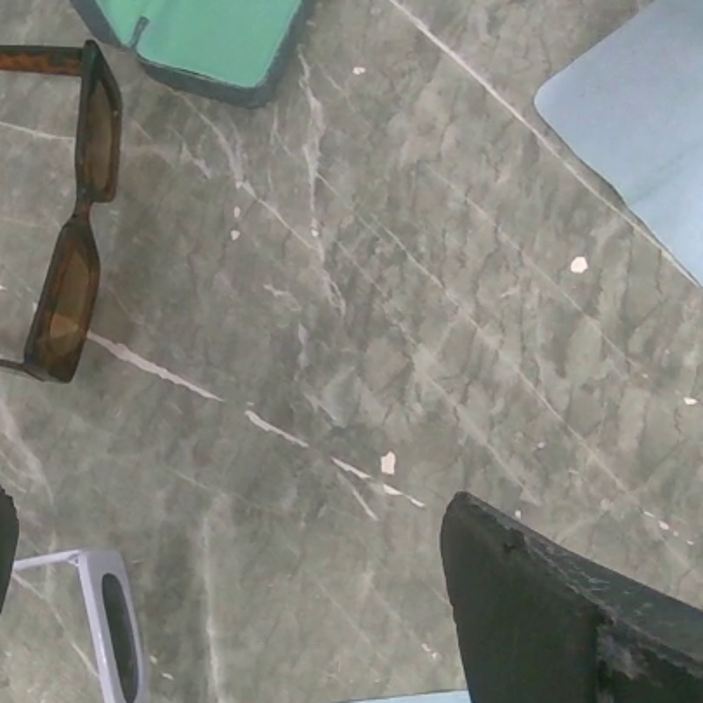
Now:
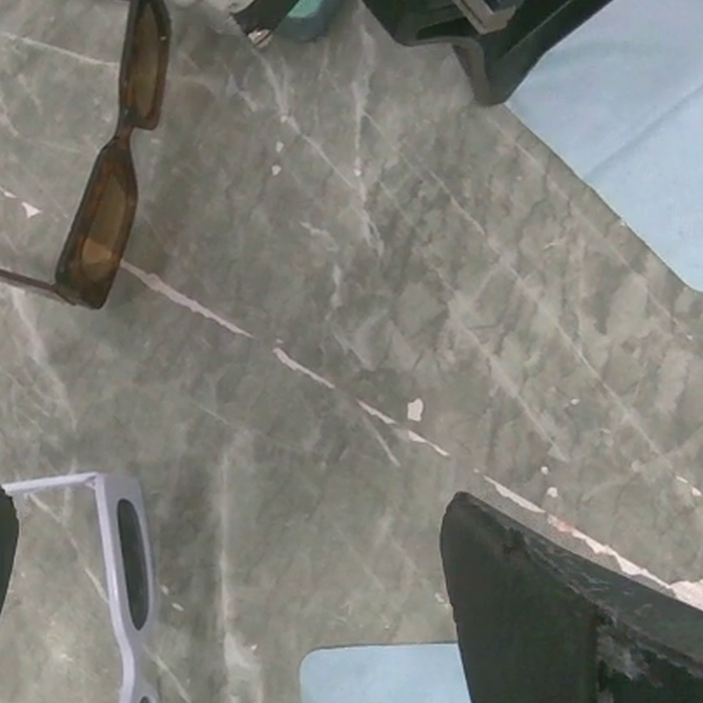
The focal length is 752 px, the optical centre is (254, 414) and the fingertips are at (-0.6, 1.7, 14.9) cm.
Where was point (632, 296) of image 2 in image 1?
[587, 339]
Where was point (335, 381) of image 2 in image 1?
[308, 439]
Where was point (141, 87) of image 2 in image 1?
[97, 162]
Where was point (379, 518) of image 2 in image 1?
[361, 572]
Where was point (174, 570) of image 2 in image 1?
[161, 638]
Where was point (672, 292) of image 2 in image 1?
[624, 333]
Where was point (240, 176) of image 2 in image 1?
[200, 242]
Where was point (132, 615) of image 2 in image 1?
[123, 689]
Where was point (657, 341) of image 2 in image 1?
[614, 381]
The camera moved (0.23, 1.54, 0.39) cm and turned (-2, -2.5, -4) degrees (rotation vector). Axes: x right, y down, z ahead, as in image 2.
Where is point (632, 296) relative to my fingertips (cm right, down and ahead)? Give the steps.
Same point in image 1: (587, 339)
Lens distortion: small
With the camera's turn undone = (587, 339) rotated by (2, 2.5, 4) degrees = (634, 336)
Parallax in y = 336 - 296 = 40 px
Pixels from centre = 336 - 414 = -78 px
Depth = (focal length · move down - pixels from centre · move ahead) / parallax = (752 · 1.54 - (-78) · 0.39) / 40 = (1158.08 - (-30.42)) / 40 = 1188.5 / 40 = 29.7 cm
Right of the camera = (x - centre x) · depth / focal length = (632 - 254) · 29.7 / 752 = 14.9 cm
Down from the camera = (y - centre y) · depth / focal length = (296 - 414) · 29.7 / 752 = -4.7 cm
Offset = (right, down, depth) - fingertips = (14.9, -4.7, 29.7) - (-0.6, 1.7, 14.9) = (15.5, -6.4, 14.8) cm
Is that point where the fingertips would close? no
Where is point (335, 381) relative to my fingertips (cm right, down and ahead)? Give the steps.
Same point in image 1: (308, 439)
Lens distortion: small
With the camera's turn undone = (308, 439) rotated by (2, 2.5, 4) degrees = (340, 418)
Parallax in y = 418 - 381 = 37 px
Pixels from centre = 418 - 414 = 4 px
Depth = (focal length · move down - pixels from centre · move ahead) / parallax = (752 · 1.54 - 4 · 0.39) / 37 = (1158.08 - 1.56) / 37 = 1156.52 / 37 = 31.3 cm
Right of the camera = (x - centre x) · depth / focal length = (335 - 254) · 31.3 / 752 = 3.4 cm
Down from the camera = (y - centre y) · depth / focal length = (381 - 414) · 31.3 / 752 = -1.4 cm
Offset = (right, down, depth) - fingertips = (3.4, -1.4, 31.3) - (-0.6, 1.7, 14.9) = (4.0, -3.1, 16.4) cm
Is that point where the fingertips would close? no
